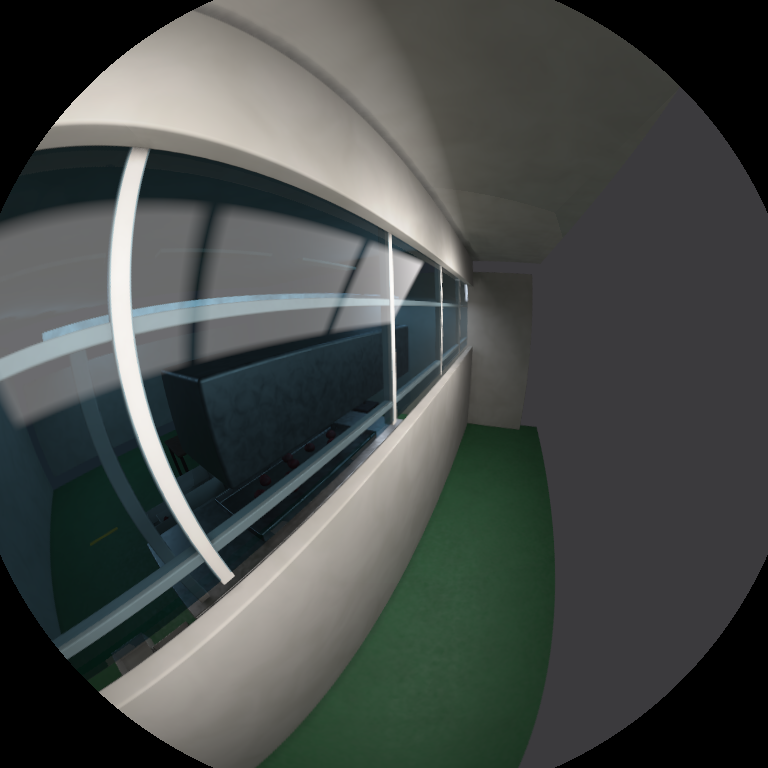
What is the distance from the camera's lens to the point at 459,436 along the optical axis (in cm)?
400.6

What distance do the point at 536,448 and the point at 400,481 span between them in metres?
3.550

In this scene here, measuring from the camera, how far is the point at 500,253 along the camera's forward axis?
11.170 ft

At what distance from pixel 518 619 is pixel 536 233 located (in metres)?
3.856

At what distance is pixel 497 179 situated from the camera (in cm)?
119.4

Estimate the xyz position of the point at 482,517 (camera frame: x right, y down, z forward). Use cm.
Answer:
(117.0, 158.6, 256.5)

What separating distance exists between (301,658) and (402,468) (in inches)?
48.71

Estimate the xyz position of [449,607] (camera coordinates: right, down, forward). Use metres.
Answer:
(0.564, 1.925, 1.529)

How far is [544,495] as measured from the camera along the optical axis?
2714 mm

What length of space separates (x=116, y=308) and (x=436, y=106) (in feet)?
4.257

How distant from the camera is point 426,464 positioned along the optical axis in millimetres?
2054

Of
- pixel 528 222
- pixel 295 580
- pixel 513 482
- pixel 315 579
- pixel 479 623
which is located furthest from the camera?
pixel 513 482

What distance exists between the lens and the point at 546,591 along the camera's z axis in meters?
1.432

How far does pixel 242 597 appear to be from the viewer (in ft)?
1.509

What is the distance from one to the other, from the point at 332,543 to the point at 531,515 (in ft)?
9.000

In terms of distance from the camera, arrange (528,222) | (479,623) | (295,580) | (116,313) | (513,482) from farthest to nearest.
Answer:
(513,482)
(528,222)
(479,623)
(295,580)
(116,313)

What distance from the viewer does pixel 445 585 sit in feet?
5.791

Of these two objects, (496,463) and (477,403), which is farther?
(477,403)

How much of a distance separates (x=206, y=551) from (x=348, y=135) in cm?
141.0

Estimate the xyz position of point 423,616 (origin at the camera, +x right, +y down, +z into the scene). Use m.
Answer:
(0.331, 1.950, 1.472)

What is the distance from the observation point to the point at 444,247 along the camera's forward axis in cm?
199.2

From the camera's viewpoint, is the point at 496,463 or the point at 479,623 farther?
the point at 496,463

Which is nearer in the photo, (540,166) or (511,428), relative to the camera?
(540,166)
